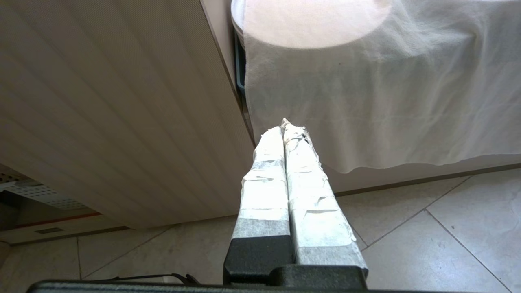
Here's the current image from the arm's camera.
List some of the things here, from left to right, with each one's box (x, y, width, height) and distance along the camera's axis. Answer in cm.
- white perforated basket: [0, 173, 86, 37], 66.9 cm
- beige corrugated cabinet: [0, 0, 253, 228], 35.9 cm
- white cloth: [244, 0, 277, 173], 37.1 cm

